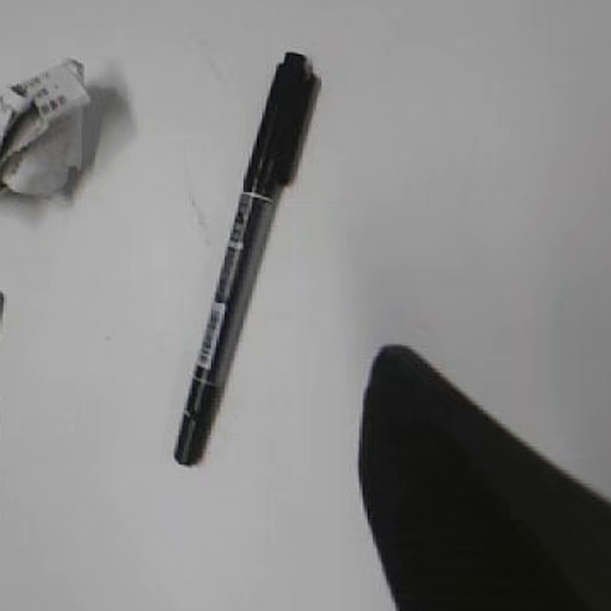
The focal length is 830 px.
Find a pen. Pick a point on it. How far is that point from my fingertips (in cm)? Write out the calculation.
Where the fingertips would meet: at (179, 418), depth ~ 12.1 cm
Pen: at (279, 138), depth ~ 27.3 cm
Ahead = object depth - fingertip depth = 27.3 - 12.1 = 15.2 cm
Right of the fingertips ~ 3.1 cm
Down from the fingertips ~ -6.0 cm
Straight-line distance = sqrt(ahead**2 + right**2 + down**2) = sqrt(15.2**2 + 3.1**2 + (-6.0)**2) = 16.6 cm
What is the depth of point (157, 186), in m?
0.29
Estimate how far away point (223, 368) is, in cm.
27.3
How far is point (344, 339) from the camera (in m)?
0.27
